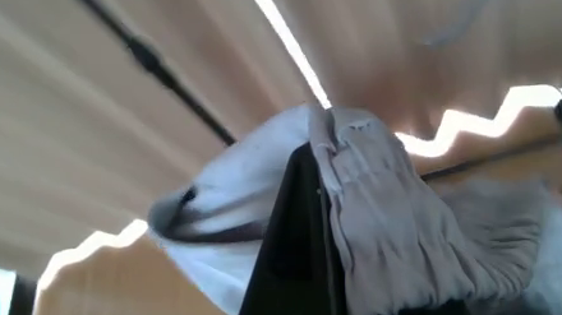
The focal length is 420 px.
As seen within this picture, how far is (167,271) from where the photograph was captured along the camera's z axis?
148.9cm

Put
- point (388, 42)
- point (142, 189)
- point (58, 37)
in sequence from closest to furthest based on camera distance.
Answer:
point (58, 37)
point (388, 42)
point (142, 189)

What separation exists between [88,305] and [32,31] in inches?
45.77

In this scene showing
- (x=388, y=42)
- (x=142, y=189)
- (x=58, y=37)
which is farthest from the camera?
(x=142, y=189)

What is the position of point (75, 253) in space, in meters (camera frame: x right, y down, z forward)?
(-0.807, 0.379, 1.689)

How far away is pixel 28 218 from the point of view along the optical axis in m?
1.409

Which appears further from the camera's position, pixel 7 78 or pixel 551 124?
pixel 551 124

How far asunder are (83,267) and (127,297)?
276 mm

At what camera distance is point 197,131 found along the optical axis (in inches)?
43.58

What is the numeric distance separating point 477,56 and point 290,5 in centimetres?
49.8

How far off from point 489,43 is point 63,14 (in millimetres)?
890

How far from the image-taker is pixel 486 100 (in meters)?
1.133

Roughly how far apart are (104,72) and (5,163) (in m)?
0.482

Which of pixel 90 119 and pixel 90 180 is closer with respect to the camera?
pixel 90 119

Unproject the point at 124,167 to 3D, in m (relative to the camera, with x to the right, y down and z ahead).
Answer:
(-0.433, 0.028, 1.194)

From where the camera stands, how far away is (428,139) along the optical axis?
125.7cm

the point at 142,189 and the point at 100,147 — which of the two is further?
the point at 142,189

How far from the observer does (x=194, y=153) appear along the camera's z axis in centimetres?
116.7

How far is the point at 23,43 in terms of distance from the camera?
0.793 meters

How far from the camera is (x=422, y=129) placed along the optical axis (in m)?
1.217

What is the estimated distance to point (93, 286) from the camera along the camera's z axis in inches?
63.24

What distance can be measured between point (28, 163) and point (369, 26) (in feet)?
3.058

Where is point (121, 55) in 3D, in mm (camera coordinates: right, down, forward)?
(-316, -204, 863)
